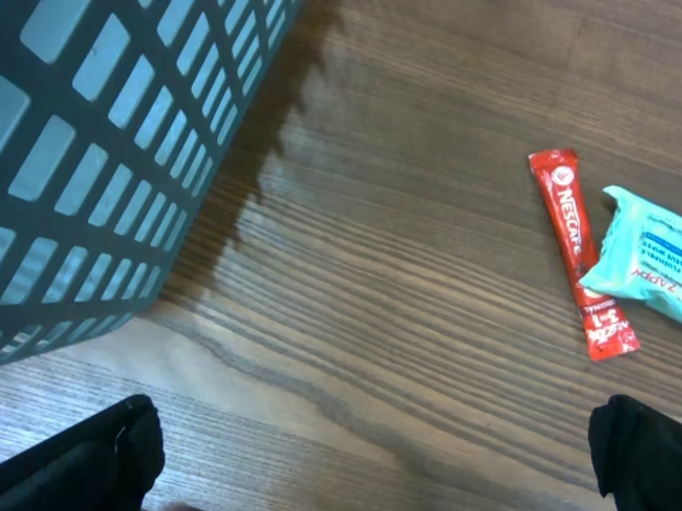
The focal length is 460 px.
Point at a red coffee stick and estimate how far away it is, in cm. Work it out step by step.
Position in the image: (554, 163)
Opposite edges: (552, 151), (616, 355)
Span in pixels = √((616 − 552)² + (355 − 151)²) = 214 px
Physical span ≈ 15.3 cm
Depth = focal length × physical span / span in pixels = 460 × 15.3 / 214 = 32.9 cm
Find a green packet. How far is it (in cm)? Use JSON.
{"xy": [671, 264], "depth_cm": 30.6}
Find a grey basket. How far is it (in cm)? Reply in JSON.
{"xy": [90, 91], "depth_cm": 14.9}
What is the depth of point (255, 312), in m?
0.316
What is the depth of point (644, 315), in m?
0.332
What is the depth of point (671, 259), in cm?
30.7
